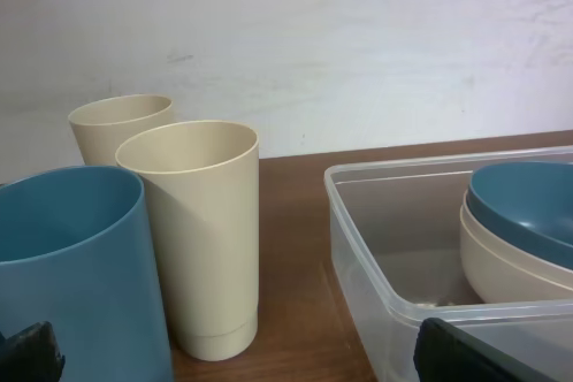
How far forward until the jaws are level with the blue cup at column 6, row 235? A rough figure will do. approximately 10 centimetres
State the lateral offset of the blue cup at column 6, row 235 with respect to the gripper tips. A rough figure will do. left by 13 centimetres
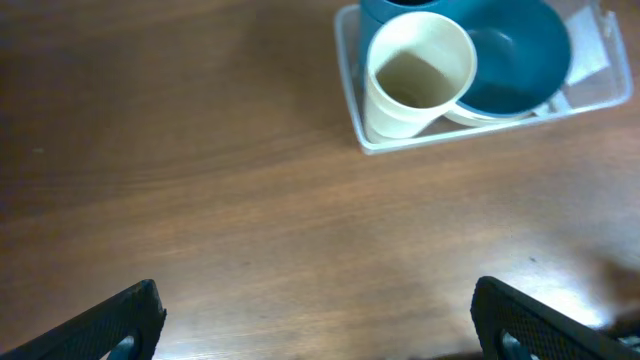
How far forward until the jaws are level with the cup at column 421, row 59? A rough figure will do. approximately 29 centimetres
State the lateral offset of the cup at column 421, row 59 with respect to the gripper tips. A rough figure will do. right by 10 centimetres
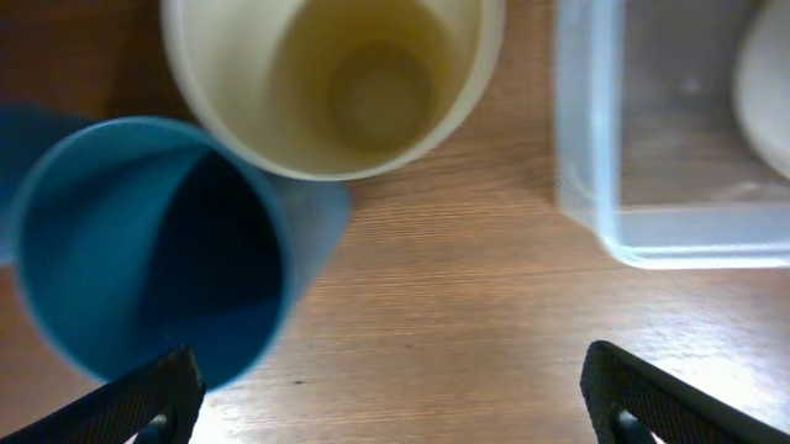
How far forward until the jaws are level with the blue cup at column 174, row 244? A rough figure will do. approximately 10 centimetres
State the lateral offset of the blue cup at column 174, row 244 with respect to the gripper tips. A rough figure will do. left by 11 centimetres
